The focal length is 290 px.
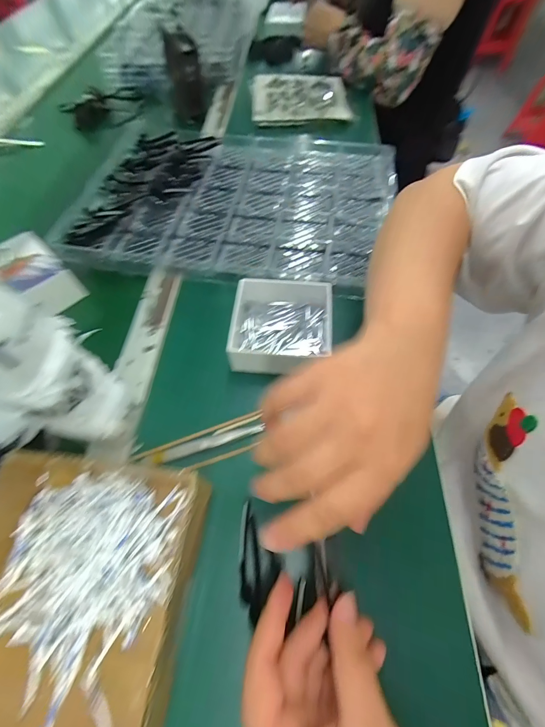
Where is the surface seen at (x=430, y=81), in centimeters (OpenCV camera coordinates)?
(36.2, -64.6, 67.1)

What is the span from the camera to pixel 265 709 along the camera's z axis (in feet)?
0.466

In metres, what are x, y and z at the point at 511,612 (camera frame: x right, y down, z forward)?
(0.181, 0.188, 0.222)

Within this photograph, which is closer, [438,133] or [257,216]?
[257,216]

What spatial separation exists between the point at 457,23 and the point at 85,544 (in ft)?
3.351

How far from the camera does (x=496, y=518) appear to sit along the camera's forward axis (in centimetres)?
25.5

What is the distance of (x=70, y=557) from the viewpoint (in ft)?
0.768

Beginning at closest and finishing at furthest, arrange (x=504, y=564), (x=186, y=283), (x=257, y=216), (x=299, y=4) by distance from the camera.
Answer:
1. (x=504, y=564)
2. (x=186, y=283)
3. (x=257, y=216)
4. (x=299, y=4)

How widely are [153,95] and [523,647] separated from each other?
1.060 m

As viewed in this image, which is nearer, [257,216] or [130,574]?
[130,574]

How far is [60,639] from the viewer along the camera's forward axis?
0.214m

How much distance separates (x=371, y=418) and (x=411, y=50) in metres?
0.807

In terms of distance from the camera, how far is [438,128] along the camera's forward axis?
835mm

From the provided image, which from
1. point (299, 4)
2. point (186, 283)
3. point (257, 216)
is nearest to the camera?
point (186, 283)

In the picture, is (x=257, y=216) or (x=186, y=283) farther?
(x=257, y=216)

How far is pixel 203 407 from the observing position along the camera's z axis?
0.401m

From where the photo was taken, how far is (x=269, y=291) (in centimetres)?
36.1

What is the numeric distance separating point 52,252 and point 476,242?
46.9cm

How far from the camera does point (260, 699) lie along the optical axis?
0.474 ft

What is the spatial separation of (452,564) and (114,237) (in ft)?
1.744

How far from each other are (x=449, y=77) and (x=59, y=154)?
35.92 inches

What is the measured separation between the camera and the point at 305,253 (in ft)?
1.244

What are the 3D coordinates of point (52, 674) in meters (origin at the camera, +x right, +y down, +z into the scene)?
(-0.153, 0.217, 0.204)
